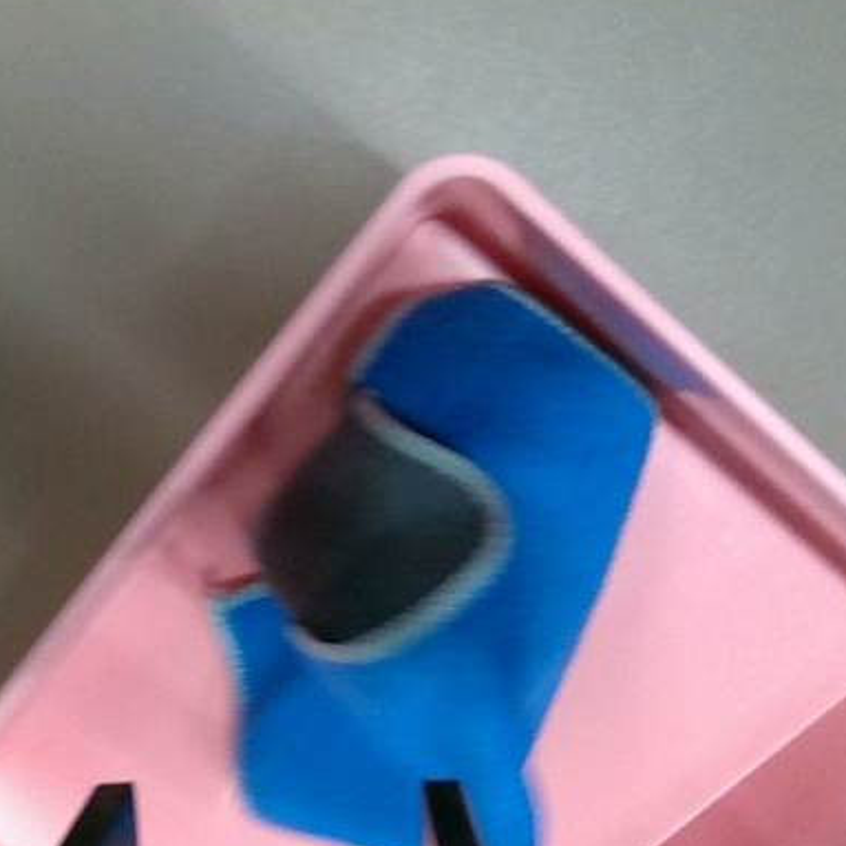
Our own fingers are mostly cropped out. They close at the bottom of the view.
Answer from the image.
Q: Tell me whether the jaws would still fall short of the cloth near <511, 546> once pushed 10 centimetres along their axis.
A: nope
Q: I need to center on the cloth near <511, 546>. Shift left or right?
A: right
